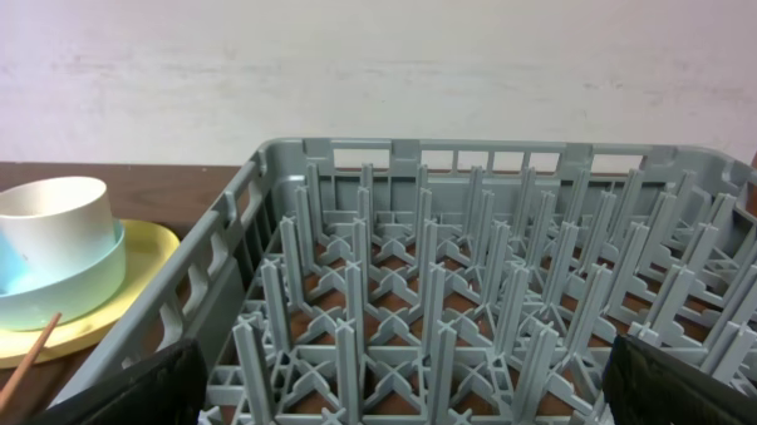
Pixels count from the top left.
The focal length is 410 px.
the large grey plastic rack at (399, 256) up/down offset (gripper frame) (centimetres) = down by 12.6
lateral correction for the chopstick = left
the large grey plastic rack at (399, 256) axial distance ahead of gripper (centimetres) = 28.3
